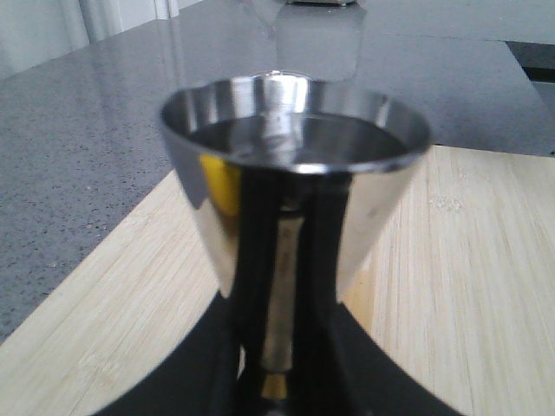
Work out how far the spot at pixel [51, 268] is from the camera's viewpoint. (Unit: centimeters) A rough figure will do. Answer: 25 cm
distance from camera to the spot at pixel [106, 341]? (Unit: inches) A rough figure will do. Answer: 7 in
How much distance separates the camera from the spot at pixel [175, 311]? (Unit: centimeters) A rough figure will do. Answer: 20 cm
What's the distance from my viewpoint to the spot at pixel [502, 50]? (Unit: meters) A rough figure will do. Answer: 0.66 m
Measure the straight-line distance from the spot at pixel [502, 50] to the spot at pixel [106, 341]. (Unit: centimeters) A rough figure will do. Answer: 69 cm
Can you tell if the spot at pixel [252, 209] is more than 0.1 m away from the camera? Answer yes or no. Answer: No
